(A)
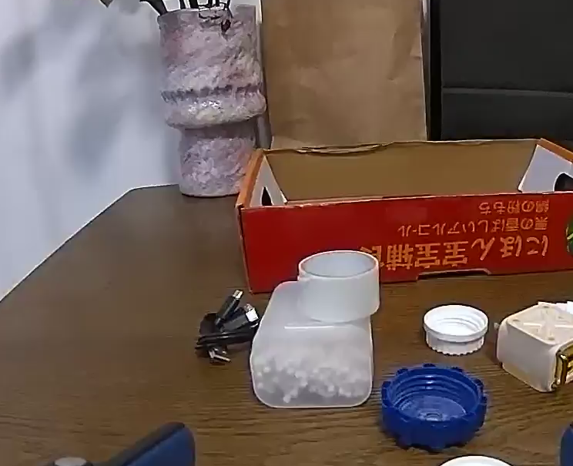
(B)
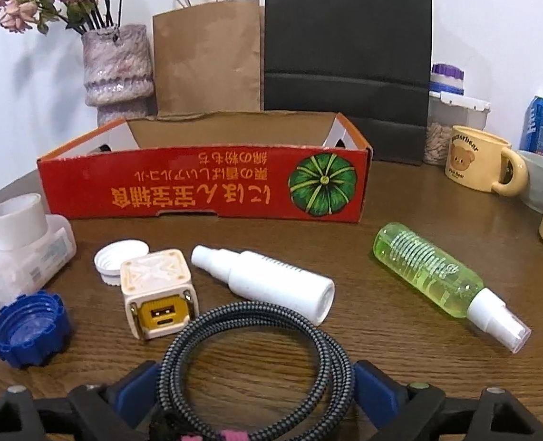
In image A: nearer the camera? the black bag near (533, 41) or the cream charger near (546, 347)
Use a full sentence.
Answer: Comparing the black bag near (533, 41) and the cream charger near (546, 347), the smaller distance from the camera belongs to the cream charger.
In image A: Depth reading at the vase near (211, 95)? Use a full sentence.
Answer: From the lens, the vase near (211, 95) is about 68.4 cm away.
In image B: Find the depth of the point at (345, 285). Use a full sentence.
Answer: The depth of the point at (345, 285) is 23.6 cm.
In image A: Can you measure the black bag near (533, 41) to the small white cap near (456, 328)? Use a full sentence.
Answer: The real-world distance between the black bag near (533, 41) and the small white cap near (456, 328) is approximately 44.9 cm.
